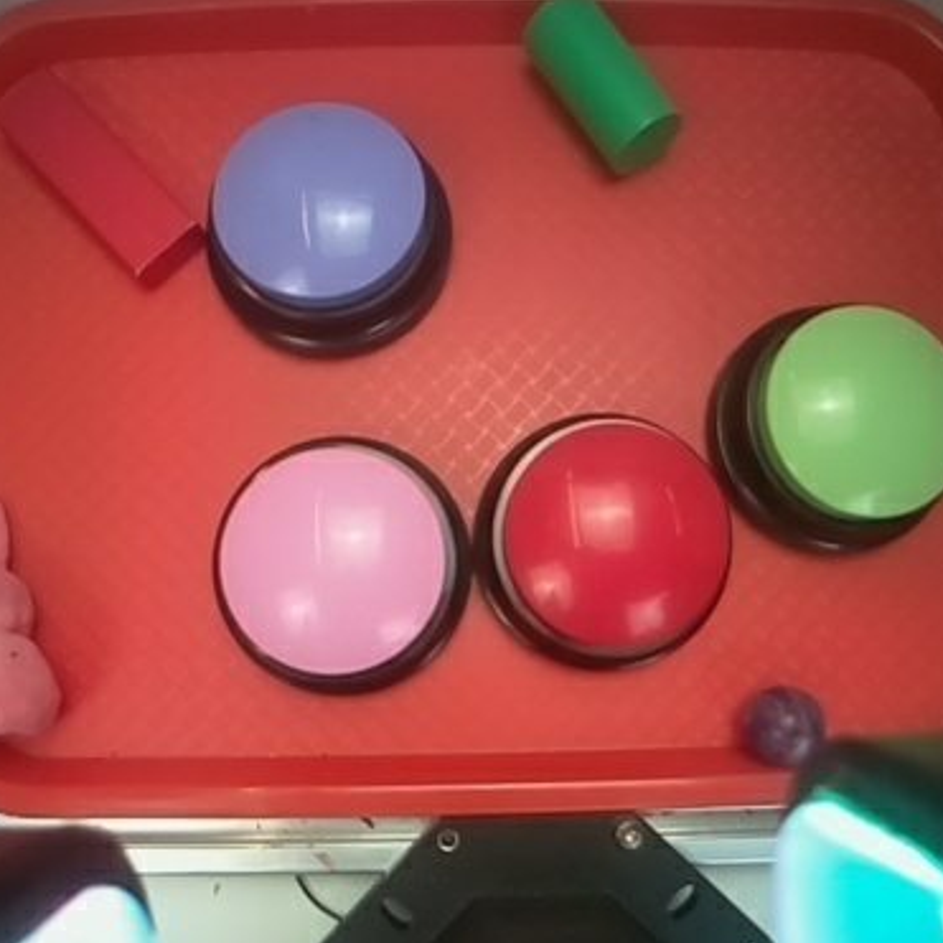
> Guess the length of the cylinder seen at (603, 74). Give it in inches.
2.7 in
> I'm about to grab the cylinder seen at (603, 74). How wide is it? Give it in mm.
31 mm
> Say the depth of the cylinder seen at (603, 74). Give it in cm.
28.5 cm
